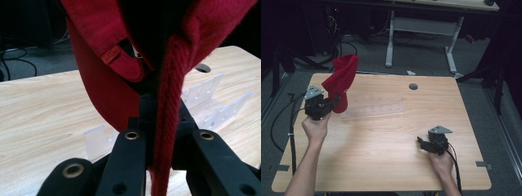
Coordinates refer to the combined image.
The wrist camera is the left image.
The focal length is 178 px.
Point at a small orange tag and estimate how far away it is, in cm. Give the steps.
Position in the image: (111, 54)
Opposite edges: (103, 61), (119, 47)
Span in the image = sqrt((119 - 103)^2 + (61 - 47)^2) = 21 px
Physical span ≈ 1.6 cm
Depth = focal length * physical span / span in the image = 178 * 1.6 / 21 = 13.6 cm
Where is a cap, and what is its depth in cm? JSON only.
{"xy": [168, 101], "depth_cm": 6.6}
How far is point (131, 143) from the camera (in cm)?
7.0
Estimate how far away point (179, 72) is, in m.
0.062
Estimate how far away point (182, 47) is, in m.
0.059
